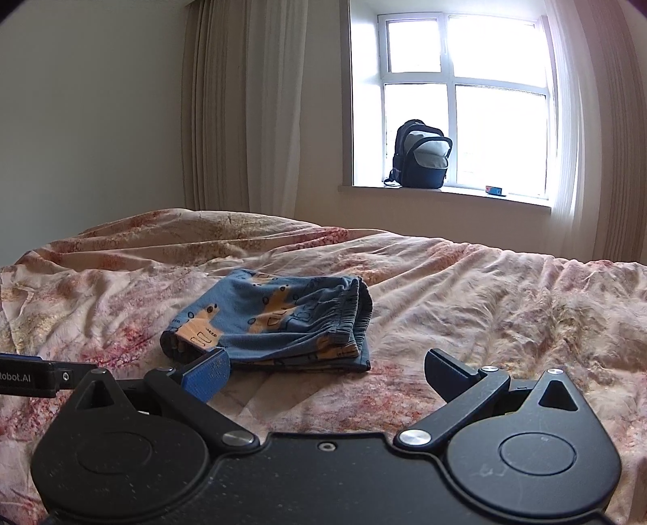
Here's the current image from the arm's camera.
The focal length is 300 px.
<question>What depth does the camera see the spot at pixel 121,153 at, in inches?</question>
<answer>approx. 63.4 inches</answer>
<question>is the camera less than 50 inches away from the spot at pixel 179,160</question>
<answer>no</answer>
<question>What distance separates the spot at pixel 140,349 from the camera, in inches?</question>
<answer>approx. 12.0 inches</answer>
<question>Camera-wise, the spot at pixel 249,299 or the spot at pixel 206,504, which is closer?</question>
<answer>the spot at pixel 206,504</answer>
